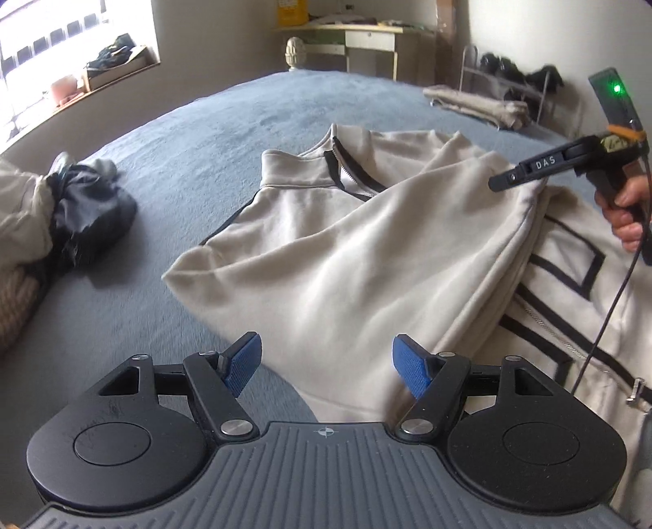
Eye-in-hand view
**How distant is the spot at <87, 380> from the spot at <309, 243> in meters? Reply in plain English.**
~0.24 metres

**Please tell me whether the spot at <141, 327> or the spot at <263, 130> is farther from the camera. Reply in plain English.**
The farther one is the spot at <263, 130>.

**Could you work out the distance between the spot at <140, 263> and the spot at <141, 327> in meters? Reply in plain English.**
I'd say 0.09 metres.

**The spot at <395, 94> to the spot at <263, 130>, how far in meters? Reply in plain English.**
Best guess: 0.37 metres.

**Please report the distance between the lens and the spot at <80, 237>. [meters] Reply in plain English.**
Roughly 0.26 metres.

